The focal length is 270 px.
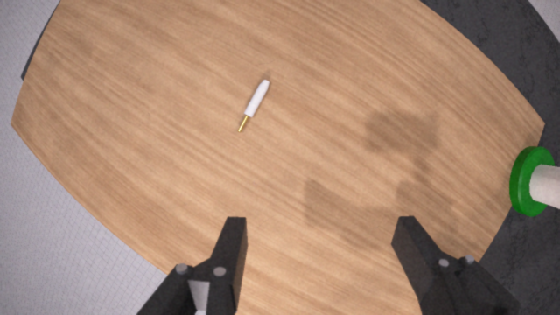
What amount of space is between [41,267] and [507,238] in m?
2.435

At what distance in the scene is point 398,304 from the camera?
0.855 feet

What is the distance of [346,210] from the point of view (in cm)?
25.5

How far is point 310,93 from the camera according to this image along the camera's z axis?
9.75 inches

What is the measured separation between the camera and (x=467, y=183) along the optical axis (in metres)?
0.246

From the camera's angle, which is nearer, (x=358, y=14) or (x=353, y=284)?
(x=358, y=14)

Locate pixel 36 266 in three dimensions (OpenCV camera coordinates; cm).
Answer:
(-186.3, 83.3, 130.2)

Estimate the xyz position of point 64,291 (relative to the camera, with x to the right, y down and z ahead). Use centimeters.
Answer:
(-155.5, 96.8, 129.8)

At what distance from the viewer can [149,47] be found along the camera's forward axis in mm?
252

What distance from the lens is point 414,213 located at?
0.251m

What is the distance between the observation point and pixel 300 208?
257 millimetres

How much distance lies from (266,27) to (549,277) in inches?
22.59

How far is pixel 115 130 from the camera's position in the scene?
0.856ft

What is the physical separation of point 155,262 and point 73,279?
1750 mm

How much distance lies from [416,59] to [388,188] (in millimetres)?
138
